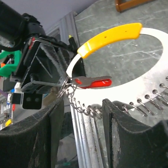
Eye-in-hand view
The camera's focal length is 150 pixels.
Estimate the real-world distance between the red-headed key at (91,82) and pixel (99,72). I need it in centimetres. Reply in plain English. ~37.2 centimetres
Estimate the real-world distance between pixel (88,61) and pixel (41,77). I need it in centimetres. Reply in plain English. ~37.1 centimetres
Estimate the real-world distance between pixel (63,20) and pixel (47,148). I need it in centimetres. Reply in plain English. ~76.2 centimetres
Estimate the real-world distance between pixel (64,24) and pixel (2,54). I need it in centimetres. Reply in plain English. ~42.3 centimetres
